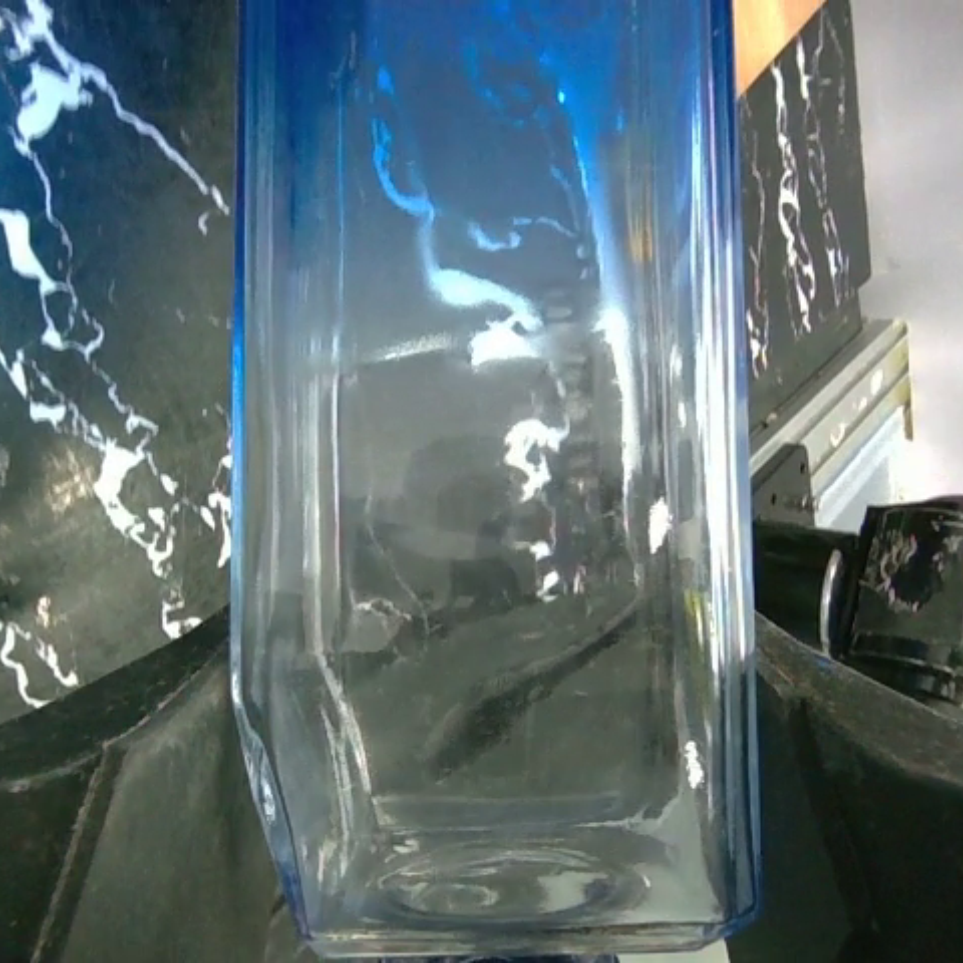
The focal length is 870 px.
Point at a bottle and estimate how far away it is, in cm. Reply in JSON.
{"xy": [496, 620], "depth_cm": 9.3}
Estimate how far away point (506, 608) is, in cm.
9.3
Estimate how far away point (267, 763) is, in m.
0.093
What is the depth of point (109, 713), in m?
0.086
